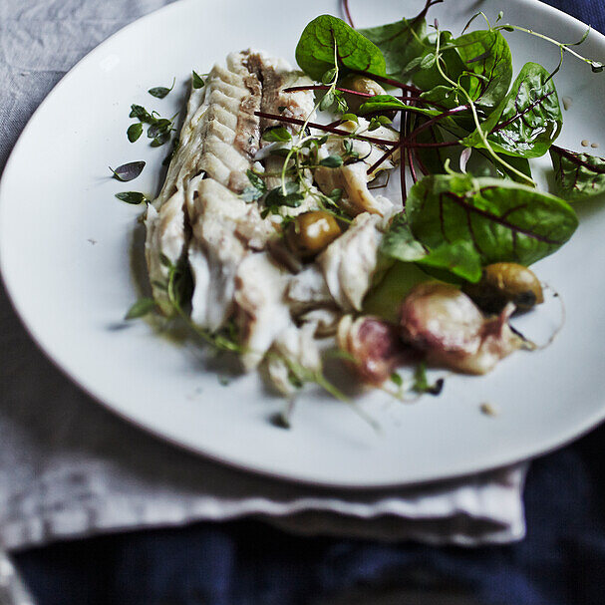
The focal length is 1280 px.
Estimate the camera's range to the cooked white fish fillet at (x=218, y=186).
47.1 cm
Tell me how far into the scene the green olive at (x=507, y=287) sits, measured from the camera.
45.2 cm
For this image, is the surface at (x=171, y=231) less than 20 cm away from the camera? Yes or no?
No
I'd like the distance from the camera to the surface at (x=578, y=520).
43.5 cm
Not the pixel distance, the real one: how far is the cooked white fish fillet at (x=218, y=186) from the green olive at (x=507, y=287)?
11.2 cm
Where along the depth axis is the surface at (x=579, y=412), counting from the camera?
42.5 cm
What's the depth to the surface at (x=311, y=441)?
42.3 cm
